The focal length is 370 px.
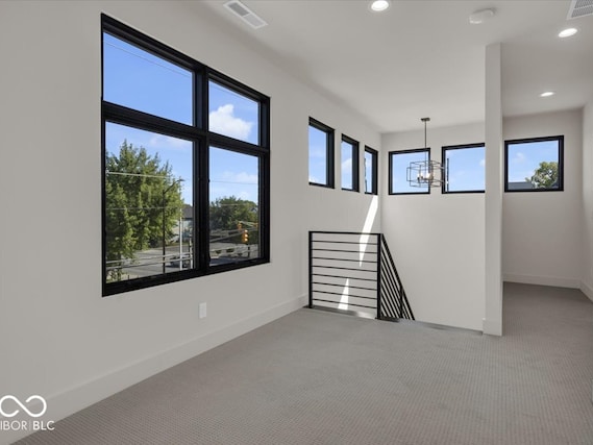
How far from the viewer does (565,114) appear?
18.5 feet

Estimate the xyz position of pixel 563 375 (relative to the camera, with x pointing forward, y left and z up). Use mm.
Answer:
(2546, -1888, -1084)

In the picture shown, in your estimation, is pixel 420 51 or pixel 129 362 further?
pixel 420 51

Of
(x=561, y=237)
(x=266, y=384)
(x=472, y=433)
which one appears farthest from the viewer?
(x=561, y=237)

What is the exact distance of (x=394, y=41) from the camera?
3.41m

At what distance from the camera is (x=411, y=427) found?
1.95 m

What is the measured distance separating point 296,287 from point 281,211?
3.12 feet

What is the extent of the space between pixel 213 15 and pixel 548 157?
5563 mm

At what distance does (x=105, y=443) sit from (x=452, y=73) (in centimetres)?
456

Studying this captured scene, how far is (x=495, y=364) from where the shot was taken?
2.75 metres

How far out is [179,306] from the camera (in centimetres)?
290

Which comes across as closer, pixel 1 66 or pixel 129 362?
pixel 1 66

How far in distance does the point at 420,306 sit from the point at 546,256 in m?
2.23

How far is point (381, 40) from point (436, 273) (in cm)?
456

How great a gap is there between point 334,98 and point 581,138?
12.8 ft

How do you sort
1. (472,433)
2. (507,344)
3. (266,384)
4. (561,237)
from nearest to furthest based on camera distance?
1. (472,433)
2. (266,384)
3. (507,344)
4. (561,237)

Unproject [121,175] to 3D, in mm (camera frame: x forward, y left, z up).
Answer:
(2560, 1201, 322)

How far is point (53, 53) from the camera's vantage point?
6.91ft

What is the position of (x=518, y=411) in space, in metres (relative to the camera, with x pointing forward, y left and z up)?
(2.09, -1.28, -1.09)

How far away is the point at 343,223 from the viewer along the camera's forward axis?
5.73 m

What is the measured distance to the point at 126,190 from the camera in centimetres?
259

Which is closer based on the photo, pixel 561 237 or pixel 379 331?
pixel 379 331

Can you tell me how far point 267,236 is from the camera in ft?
13.0
